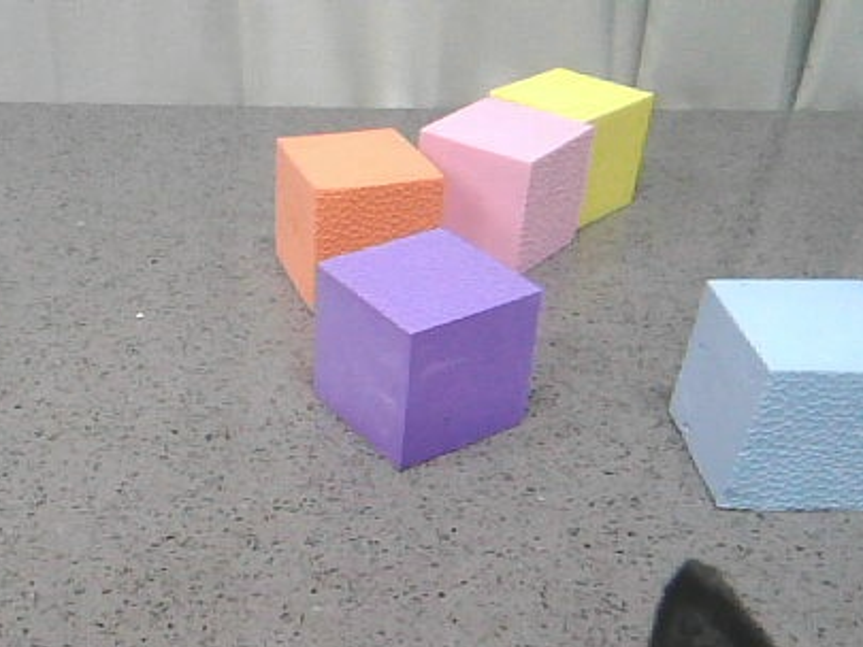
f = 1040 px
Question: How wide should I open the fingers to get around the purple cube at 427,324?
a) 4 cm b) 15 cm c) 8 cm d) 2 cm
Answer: c

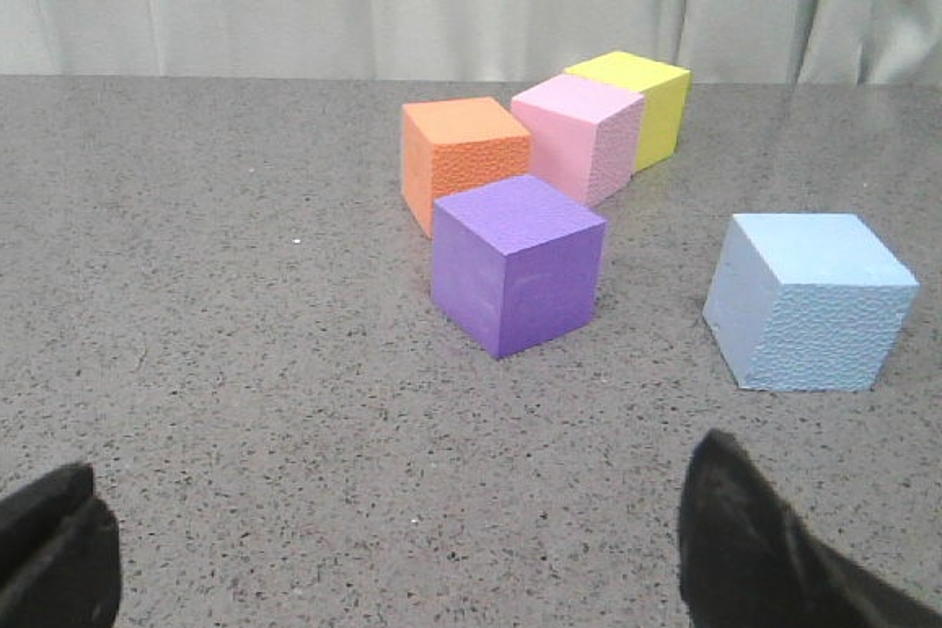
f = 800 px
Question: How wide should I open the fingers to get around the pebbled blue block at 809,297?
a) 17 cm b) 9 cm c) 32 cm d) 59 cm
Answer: b

